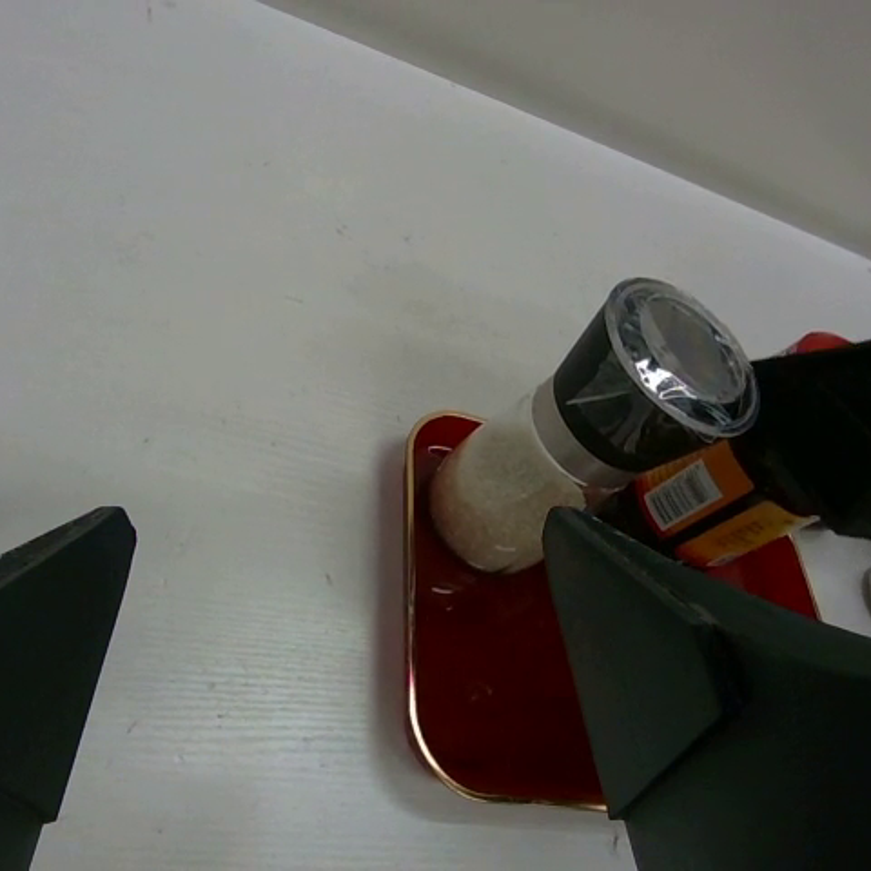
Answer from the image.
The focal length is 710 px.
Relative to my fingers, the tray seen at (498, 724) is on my right.
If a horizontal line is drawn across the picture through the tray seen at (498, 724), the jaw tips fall above it.
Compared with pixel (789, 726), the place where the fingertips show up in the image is higher.
